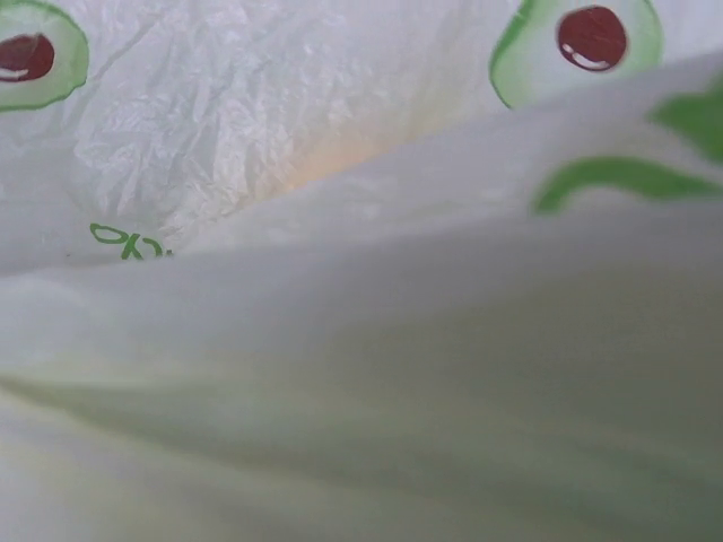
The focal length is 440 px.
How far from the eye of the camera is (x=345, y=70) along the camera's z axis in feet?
0.703

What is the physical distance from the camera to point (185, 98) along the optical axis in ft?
0.731

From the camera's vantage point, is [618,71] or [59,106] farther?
[59,106]

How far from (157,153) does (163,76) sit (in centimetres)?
4.4

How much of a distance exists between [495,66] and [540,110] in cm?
3.0

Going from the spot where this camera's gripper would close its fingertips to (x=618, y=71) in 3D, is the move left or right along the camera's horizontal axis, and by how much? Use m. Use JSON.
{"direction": "right", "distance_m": 0.119}

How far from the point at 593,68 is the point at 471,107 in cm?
5.7

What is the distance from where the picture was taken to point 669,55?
19.1cm

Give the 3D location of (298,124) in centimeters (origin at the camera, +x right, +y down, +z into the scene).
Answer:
(-3.1, -7.4, 21.3)

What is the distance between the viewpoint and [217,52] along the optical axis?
22.5 cm

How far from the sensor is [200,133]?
0.218 meters

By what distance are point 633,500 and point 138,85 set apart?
26.6 cm

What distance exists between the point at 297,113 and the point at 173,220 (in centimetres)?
8.1

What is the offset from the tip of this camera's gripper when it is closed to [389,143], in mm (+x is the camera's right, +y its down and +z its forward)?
(16, -83, 59)

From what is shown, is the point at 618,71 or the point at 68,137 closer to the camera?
the point at 618,71

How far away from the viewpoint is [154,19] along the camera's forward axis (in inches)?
9.29

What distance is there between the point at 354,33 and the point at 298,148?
0.065 meters

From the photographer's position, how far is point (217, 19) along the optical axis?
0.231m

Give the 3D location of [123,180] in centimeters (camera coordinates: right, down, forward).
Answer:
(-12.0, -4.9, 21.9)

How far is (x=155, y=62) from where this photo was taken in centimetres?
23.0

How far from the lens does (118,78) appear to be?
232 mm

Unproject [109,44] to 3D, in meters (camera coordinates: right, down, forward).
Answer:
(-0.138, -0.126, 0.235)

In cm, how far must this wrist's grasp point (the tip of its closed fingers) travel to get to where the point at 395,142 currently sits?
10.4
